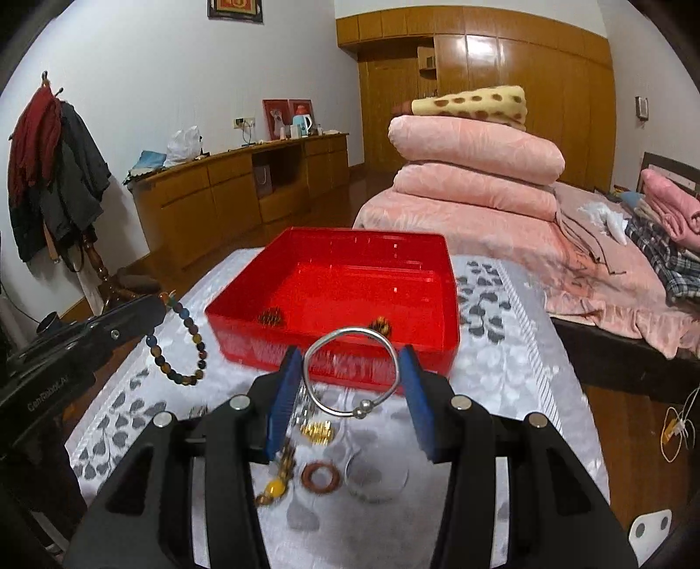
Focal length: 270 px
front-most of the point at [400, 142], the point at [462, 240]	The point at [462, 240].
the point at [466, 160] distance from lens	31 inches.
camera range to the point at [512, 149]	27 inches.
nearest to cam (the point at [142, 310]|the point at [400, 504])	The point at [142, 310].
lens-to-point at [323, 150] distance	91 inches.
